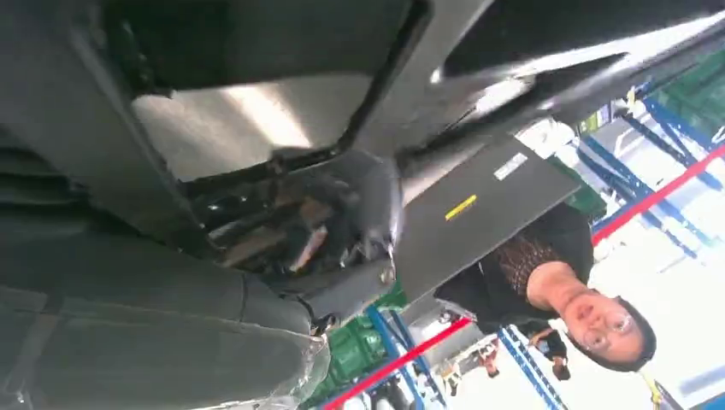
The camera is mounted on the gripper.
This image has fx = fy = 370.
the surface at (514,225) distance to camera (inches) ... 24.0
